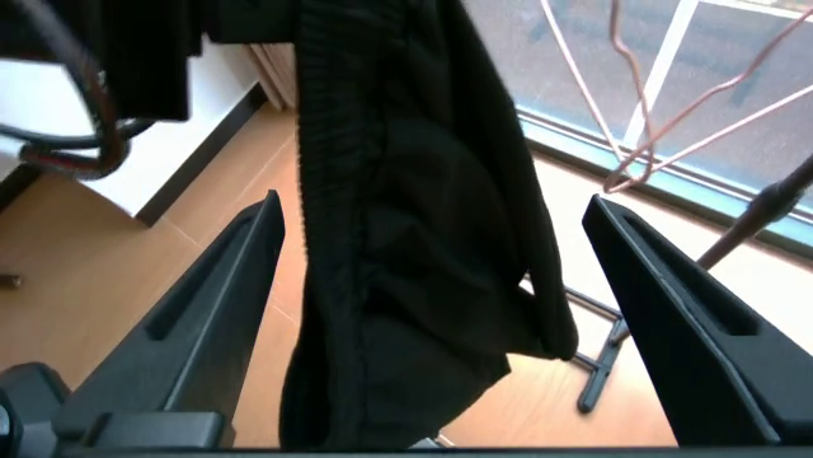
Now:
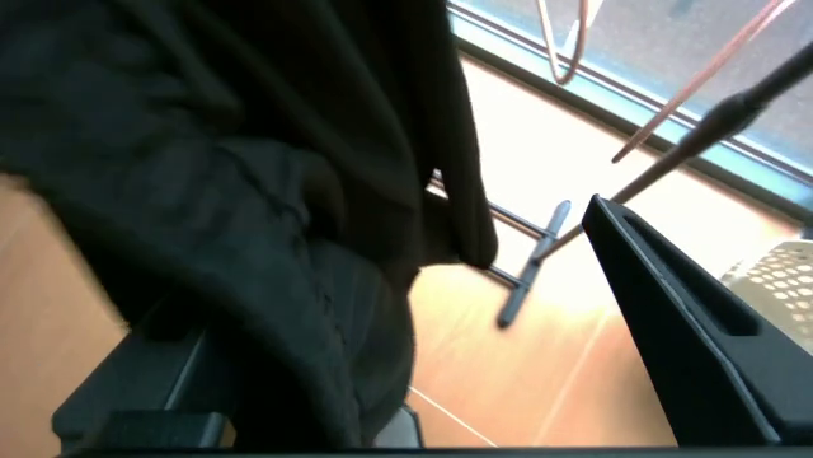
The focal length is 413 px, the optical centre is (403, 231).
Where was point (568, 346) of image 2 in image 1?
[660, 436]
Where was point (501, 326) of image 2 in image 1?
[582, 410]
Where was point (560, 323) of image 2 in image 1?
[648, 410]
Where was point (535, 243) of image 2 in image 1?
[612, 325]
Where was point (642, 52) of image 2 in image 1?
[700, 140]
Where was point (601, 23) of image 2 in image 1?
[659, 119]
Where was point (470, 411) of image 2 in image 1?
out of view
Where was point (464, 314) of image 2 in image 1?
[543, 398]
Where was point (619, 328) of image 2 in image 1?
hidden
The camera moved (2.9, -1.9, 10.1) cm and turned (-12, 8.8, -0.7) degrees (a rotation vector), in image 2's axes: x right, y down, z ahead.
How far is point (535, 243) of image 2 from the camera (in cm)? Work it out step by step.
In image 1: (612, 325)
Lens distortion: small
Without the rotation = (612, 325) rotated by (12, -8.8, 0.7) degrees = (533, 236)
Parallax in y = 236 - 243 = -7 px, too small to triangulate
Depth ≈ 114.5 cm
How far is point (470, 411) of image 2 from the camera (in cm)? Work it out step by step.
In image 1: out of view, so can't triangulate
Depth ≈ 105.9 cm
